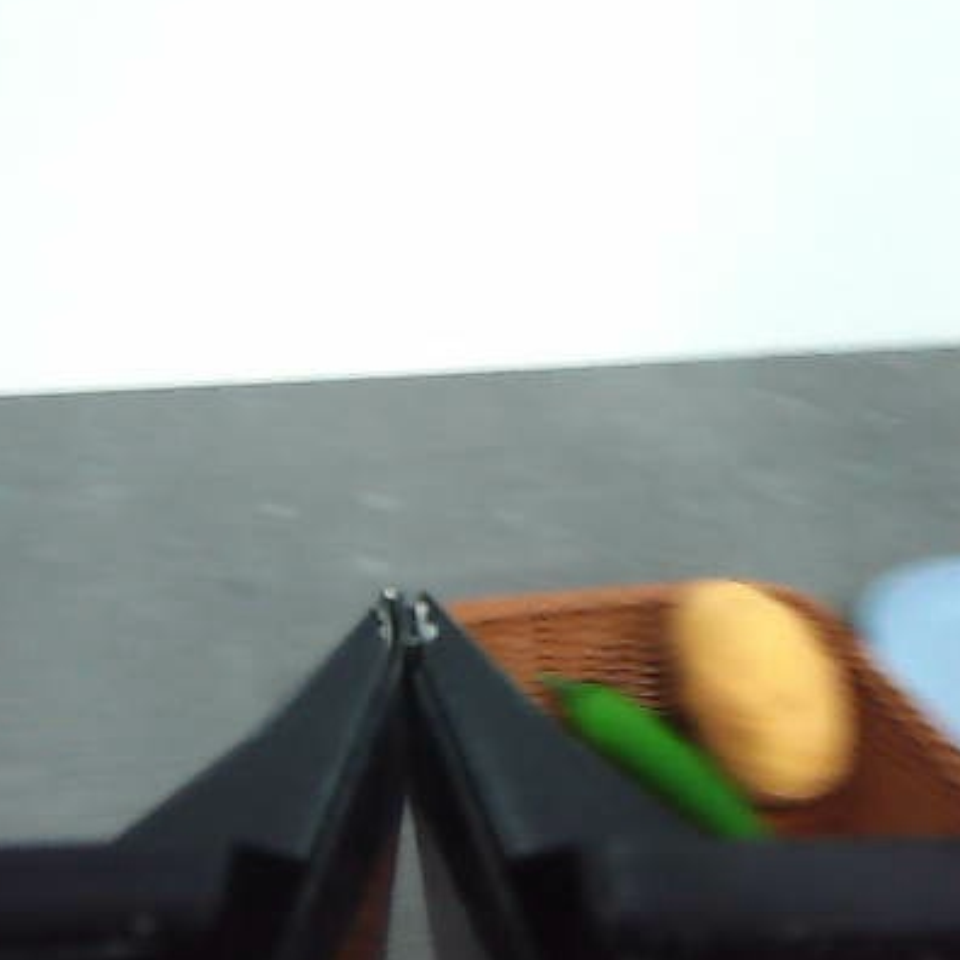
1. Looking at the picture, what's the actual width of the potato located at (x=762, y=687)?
6.2 centimetres
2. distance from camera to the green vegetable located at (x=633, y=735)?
43.8 centimetres
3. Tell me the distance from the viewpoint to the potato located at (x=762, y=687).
42.7 centimetres
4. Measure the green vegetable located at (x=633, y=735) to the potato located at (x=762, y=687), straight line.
5.3 centimetres
